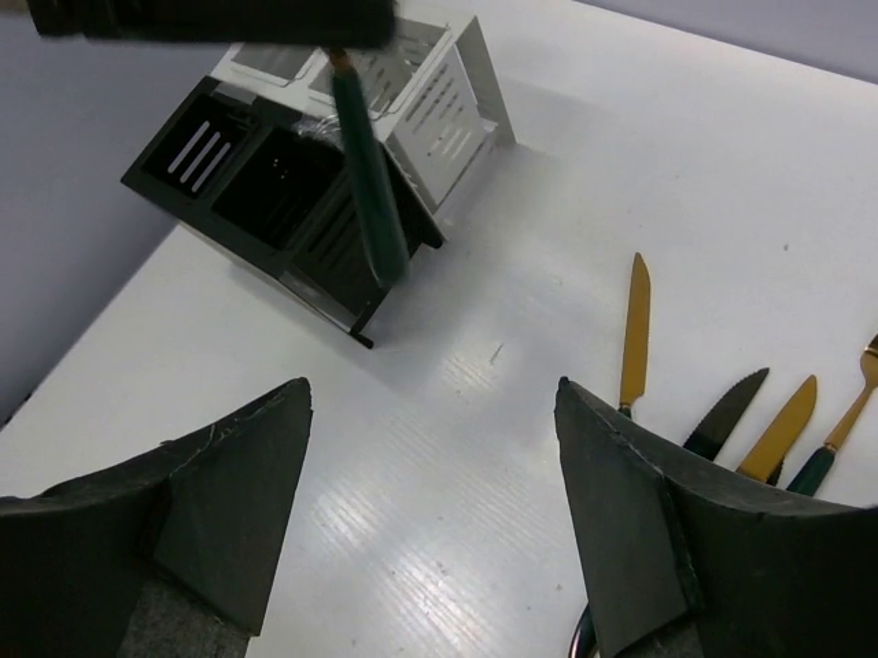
(1) How far laterally do the gripper fingers have to travel to be aligned with the dark knife @ (705, 442) in metres? Round it.
Solution: 0.16m right
(2) Tell me the distance from the viewpoint to the dark knife @ (705, 442). Use metres. Round it.
Solution: 0.33m
(3) L/R offset to the gold knife @ (773, 446) from the tips in metres? Round it.
Solution: 0.20m right
(4) Tell me the along-axis distance from the gripper's tips to the gold knife @ (773, 446). Use metres. Round it.
Solution: 0.07m
